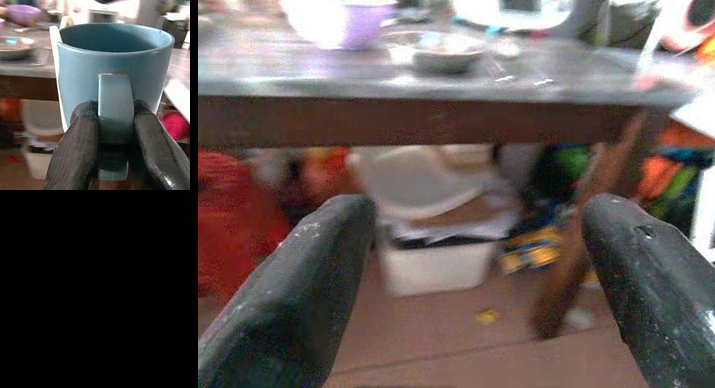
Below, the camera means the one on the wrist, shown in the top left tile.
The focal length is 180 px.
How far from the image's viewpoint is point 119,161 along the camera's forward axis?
0.08 m

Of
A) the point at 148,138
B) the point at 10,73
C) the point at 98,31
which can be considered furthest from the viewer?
the point at 10,73

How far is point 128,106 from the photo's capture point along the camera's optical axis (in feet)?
0.24

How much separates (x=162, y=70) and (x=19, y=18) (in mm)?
852

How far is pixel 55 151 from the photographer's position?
0.06 metres

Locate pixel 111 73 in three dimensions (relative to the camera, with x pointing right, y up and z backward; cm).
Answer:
(0.8, 1.0, -8.7)

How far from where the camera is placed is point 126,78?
0.09 m

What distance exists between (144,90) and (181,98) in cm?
30.2

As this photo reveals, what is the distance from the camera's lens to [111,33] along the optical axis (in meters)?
0.15

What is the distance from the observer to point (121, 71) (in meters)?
0.09

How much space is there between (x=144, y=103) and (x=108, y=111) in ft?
0.08

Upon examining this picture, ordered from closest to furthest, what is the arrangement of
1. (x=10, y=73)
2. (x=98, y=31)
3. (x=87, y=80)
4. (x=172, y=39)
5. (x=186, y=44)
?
(x=87, y=80)
(x=172, y=39)
(x=98, y=31)
(x=10, y=73)
(x=186, y=44)

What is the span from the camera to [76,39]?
5.75 inches

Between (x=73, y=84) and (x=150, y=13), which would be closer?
(x=73, y=84)

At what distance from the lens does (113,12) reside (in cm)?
72.7

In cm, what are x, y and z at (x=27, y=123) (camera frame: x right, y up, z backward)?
(-32.5, -13.7, -88.7)

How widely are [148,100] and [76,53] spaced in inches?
2.06

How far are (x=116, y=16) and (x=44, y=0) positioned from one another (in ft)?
1.33

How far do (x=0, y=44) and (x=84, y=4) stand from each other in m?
0.40

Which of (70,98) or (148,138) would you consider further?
(70,98)

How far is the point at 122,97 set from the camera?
0.254 feet

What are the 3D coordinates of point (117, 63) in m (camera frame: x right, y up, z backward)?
(0.010, 0.014, -0.084)

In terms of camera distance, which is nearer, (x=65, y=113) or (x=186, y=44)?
(x=65, y=113)
